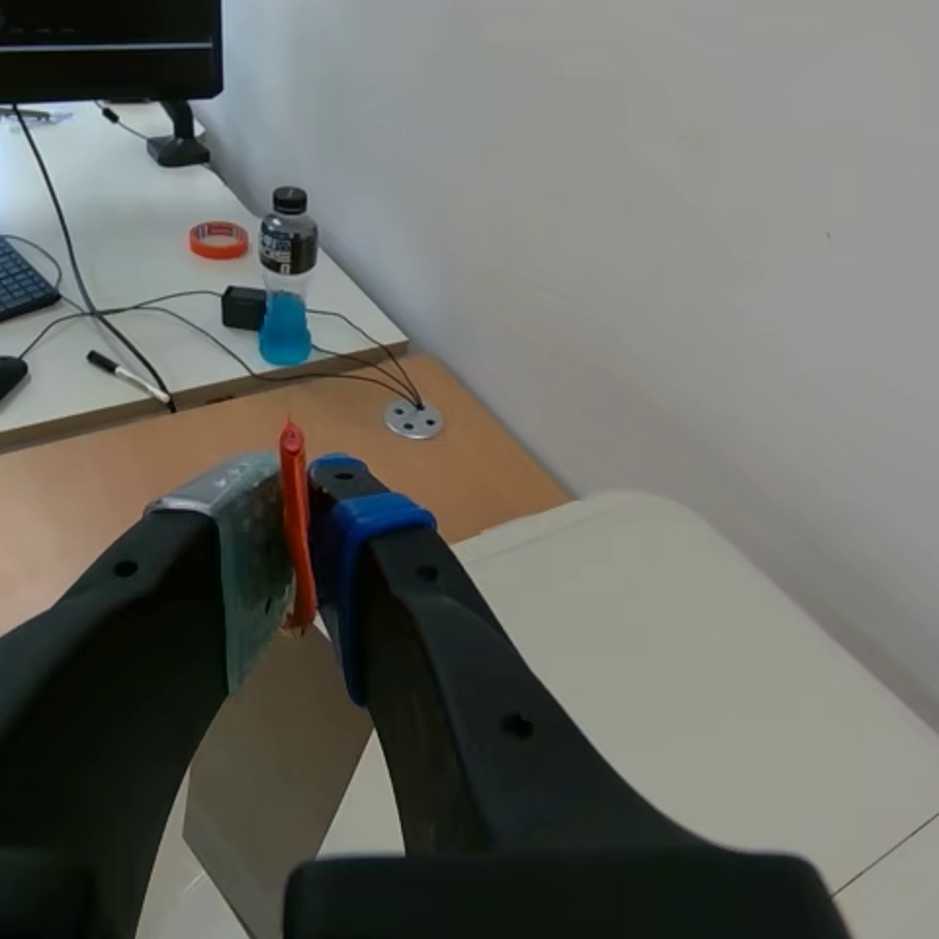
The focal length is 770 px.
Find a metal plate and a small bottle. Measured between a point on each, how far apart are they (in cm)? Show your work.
Metal plate: pixel (411, 421), depth ≈ 95.1 cm
Small bottle: pixel (290, 233), depth ≈ 86.9 cm
Difference in the image plane ≈ 25.2 cm
Depth difference = 95.1 - 86.9 = 8.2 cm
Total distance = sqrt(difference in the image plane^2 + depth difference^2) = sqrt(25.2^2 + 8.2^2) = 26.5 cm
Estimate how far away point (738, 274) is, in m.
0.64
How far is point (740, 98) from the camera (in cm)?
59.3
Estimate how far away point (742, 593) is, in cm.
51.5
